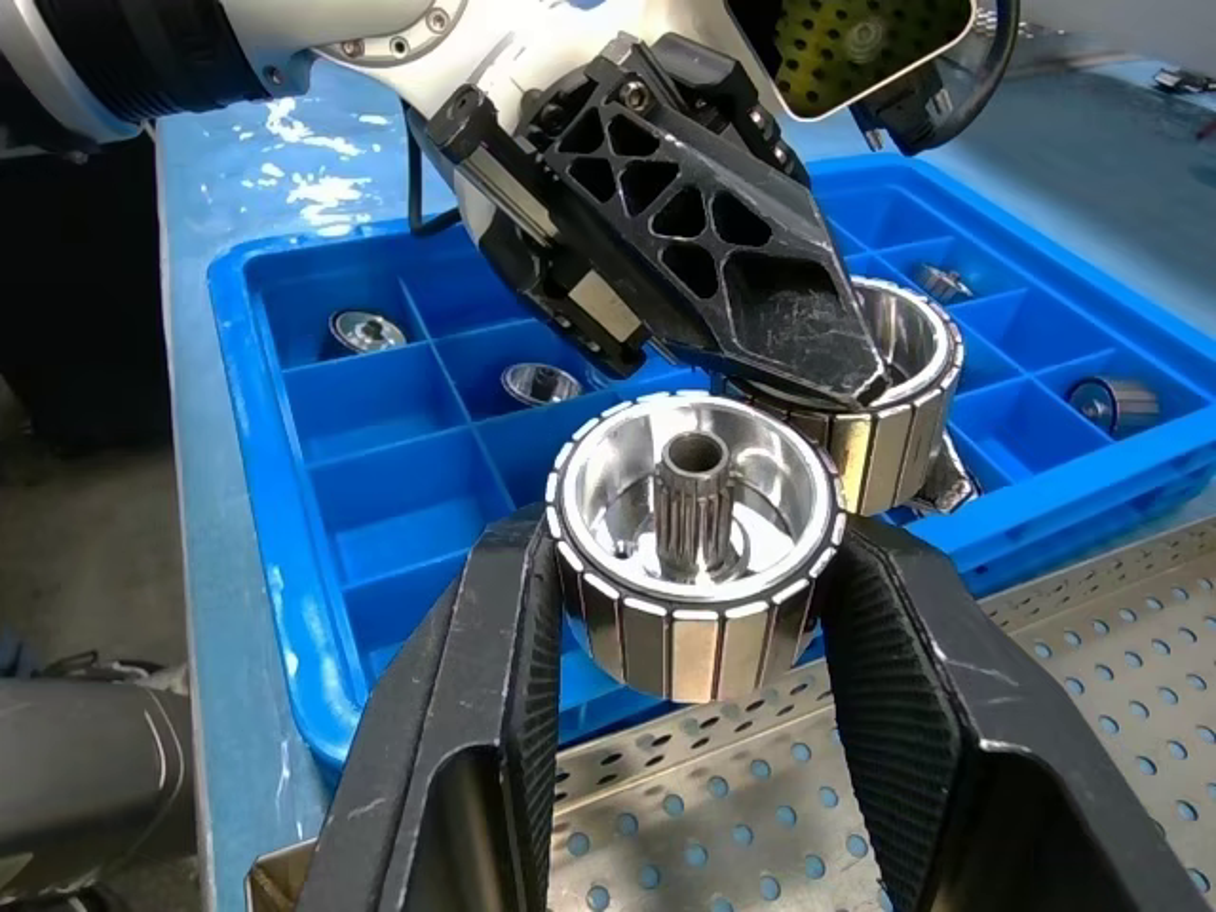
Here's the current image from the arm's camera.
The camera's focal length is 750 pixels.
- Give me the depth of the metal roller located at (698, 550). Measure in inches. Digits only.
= 3.5
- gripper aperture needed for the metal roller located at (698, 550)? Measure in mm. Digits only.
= 33
